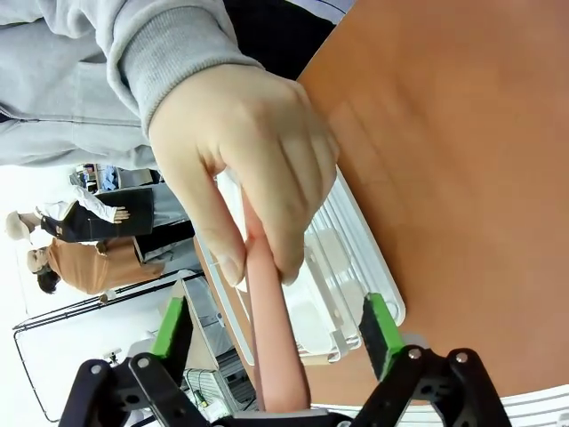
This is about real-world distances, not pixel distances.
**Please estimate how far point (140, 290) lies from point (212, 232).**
~359.0 centimetres

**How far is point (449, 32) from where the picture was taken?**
~30.7 centimetres

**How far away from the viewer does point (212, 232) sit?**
~18.6 centimetres

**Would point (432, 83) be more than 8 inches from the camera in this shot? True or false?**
true

